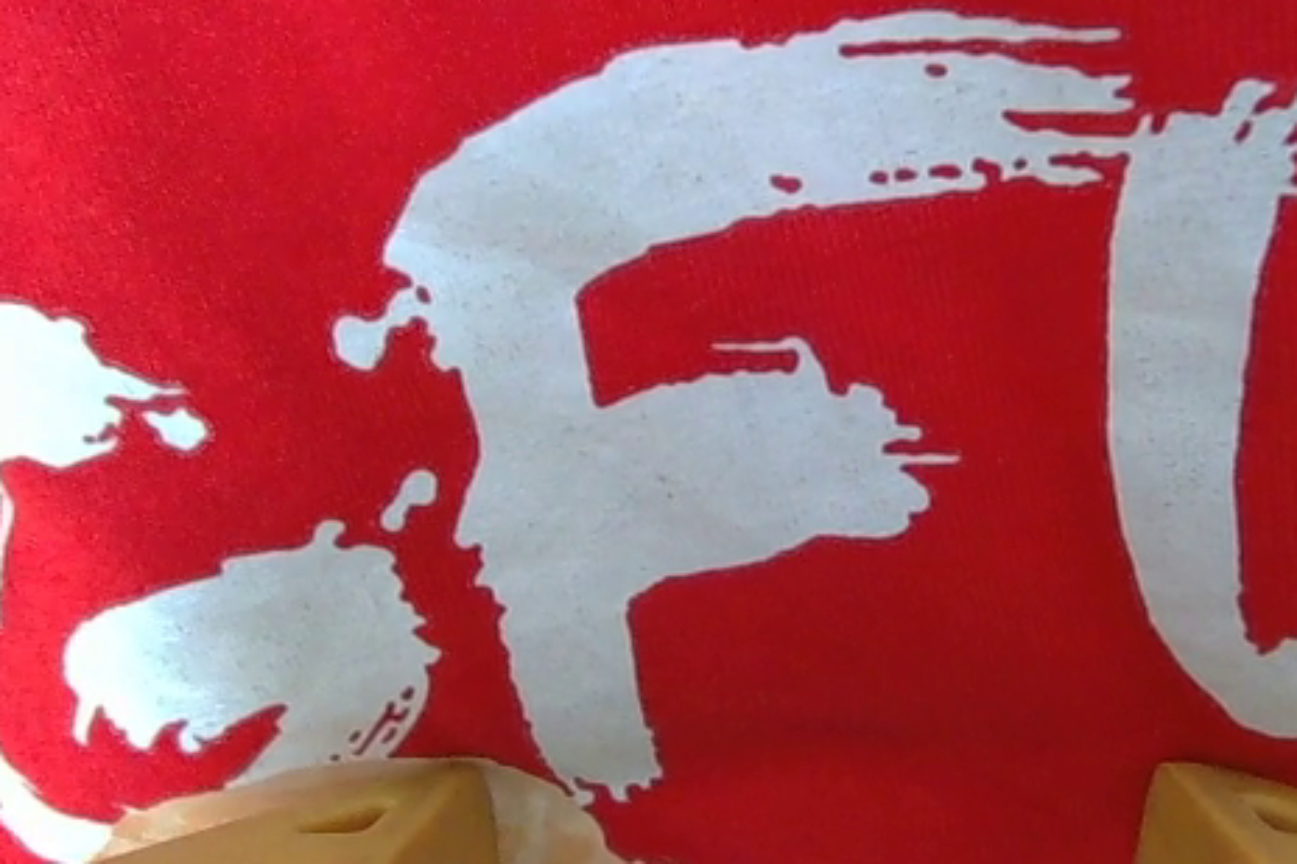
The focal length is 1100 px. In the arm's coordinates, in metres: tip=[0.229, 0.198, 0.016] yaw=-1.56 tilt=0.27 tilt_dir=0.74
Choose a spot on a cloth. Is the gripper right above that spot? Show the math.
Cloth: at (761, 180)
Where the gripper would land: (820, 818)
Gap right in the image ≈ -0.002 m
Gap up in the image ≈ 0.053 m
Image right, in the arm's axes = (cos(yaw), sin(yaw)) = (cos(-1.56), sin(-1.56)) = (0.011, -1.000)
Image up, in the arm's axes = (-sin(yaw), cos(yaw)) = (1.000, 0.011)
Move = gap right × image right + gap up × image up = -0.002 × (0.011, -1.000) + 0.053 × (1.000, 0.011) = (0.053, 0.003) m
Target = tip + move = (0.229, 0.198) + (0.053, 0.003) = (0.282, 0.201) m
Distance to move = √(0.053² + 0.003²) = 0.053 m
Lined up (within 0.02 m)? 0.053 ≥ 0.02, so no
